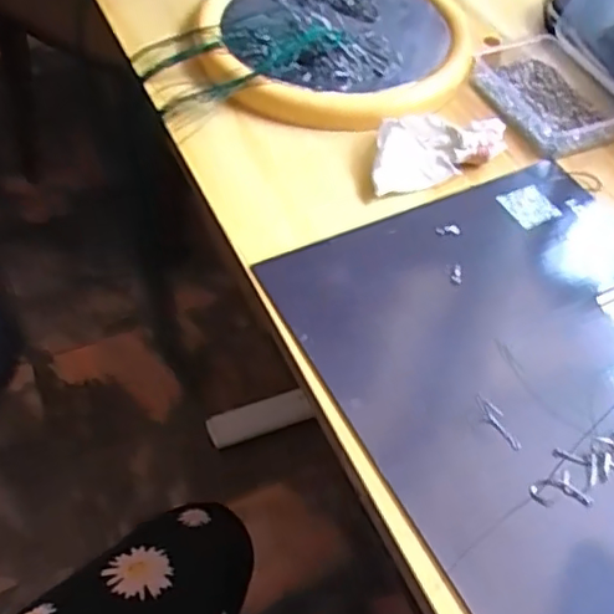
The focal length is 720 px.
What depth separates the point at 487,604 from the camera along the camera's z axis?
267 millimetres

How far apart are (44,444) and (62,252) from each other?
434mm

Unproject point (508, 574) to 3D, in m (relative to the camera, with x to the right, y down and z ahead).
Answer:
(0.080, 0.106, 0.273)

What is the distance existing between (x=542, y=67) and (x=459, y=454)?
0.31 metres

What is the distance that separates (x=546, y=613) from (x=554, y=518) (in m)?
0.04

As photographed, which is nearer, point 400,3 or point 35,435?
point 400,3

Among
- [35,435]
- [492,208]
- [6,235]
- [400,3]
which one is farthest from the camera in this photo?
[6,235]

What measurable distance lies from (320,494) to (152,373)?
0.43 m

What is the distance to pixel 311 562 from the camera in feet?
3.48

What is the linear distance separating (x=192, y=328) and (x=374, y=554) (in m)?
0.54

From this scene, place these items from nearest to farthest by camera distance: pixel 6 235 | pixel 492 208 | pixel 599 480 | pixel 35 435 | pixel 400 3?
1. pixel 599 480
2. pixel 492 208
3. pixel 400 3
4. pixel 35 435
5. pixel 6 235

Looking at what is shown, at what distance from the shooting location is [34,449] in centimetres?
119.5

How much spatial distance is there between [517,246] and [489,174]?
2.21 inches

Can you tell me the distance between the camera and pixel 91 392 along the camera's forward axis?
125.7cm

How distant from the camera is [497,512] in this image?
290 mm

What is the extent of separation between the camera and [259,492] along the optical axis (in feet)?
3.72

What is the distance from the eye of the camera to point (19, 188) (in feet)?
5.13

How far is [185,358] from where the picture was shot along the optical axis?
134.0 centimetres

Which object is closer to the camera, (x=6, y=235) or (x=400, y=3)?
(x=400, y=3)

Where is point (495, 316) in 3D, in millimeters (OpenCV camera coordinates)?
(95, 5, 358)

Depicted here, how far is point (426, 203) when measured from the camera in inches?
16.28

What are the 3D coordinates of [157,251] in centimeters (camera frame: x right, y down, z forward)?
(-29.7, -10.7, 146.5)

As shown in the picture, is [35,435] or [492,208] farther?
[35,435]
